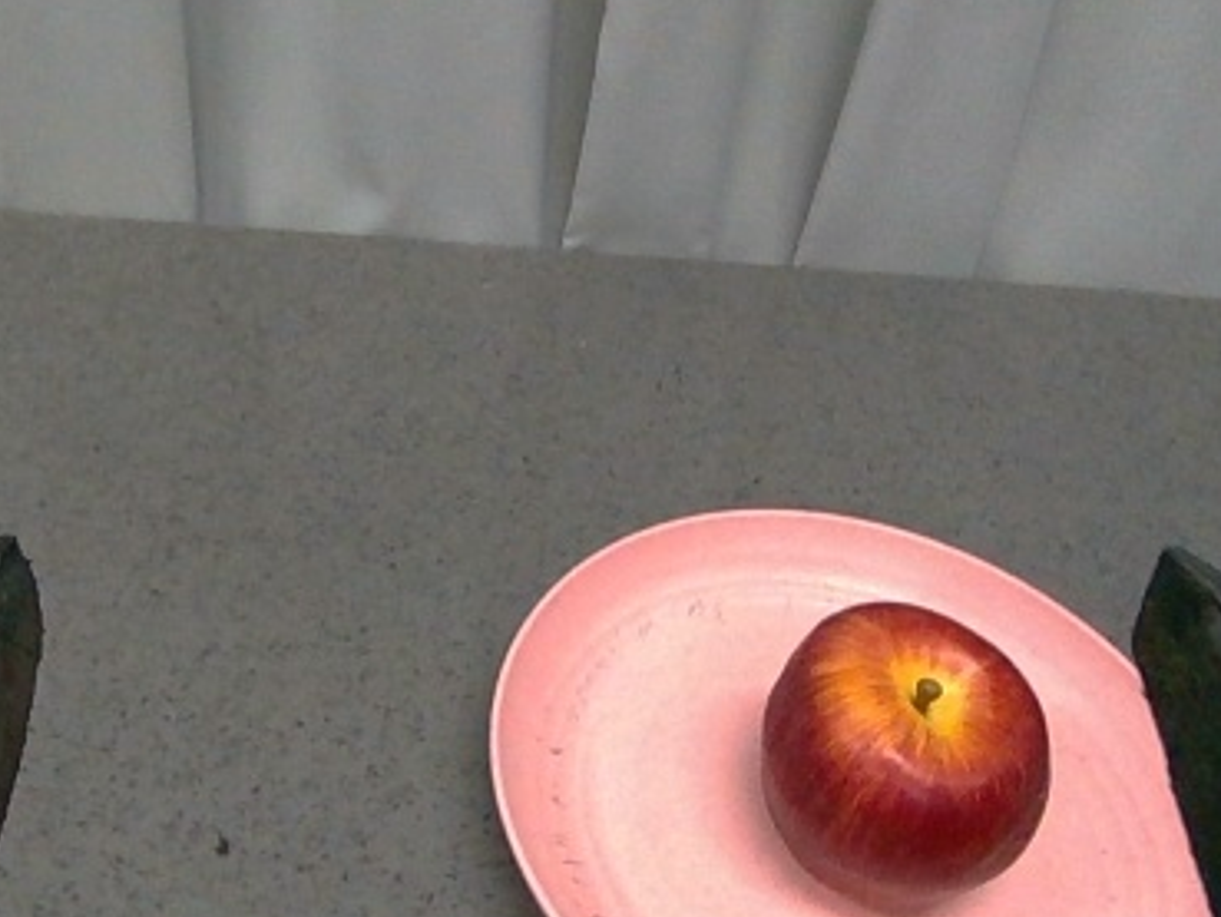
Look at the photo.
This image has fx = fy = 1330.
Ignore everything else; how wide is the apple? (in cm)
7.7 centimetres.
